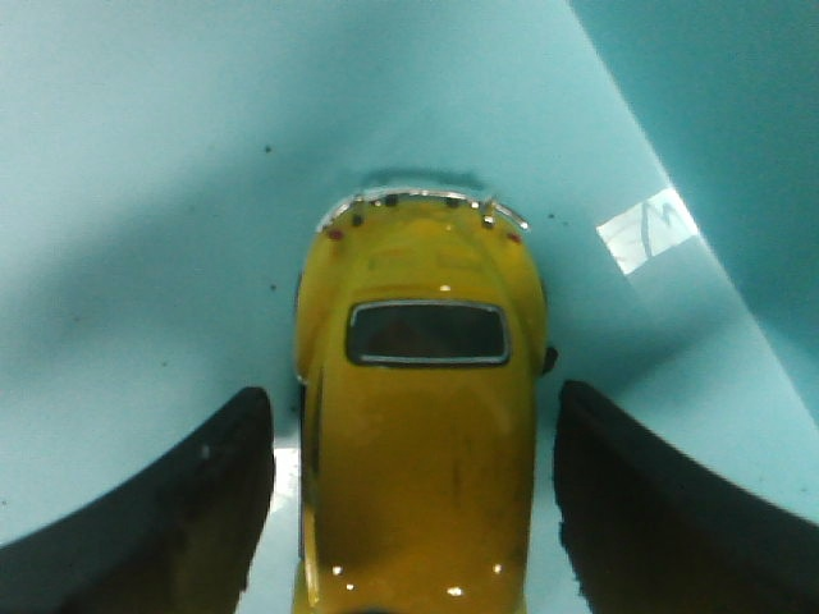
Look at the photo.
Operator: On which side, left or right, of the fingers is the blue box near (154, 142)? Tell me briefly.
Robot: It's left for the blue box near (154, 142).
Operator: What's the move from fingertips to the yellow beetle near (420, 408), per gripper axis? Tell me briefly.
Robot: Approximately 0.2 cm right, 2.0 cm up and 1.4 cm back.
Operator: How far must you still advance to be level with the blue box near (154, 142)? Tell me briefly.
Robot: The blue box near (154, 142): 2.4 cm.
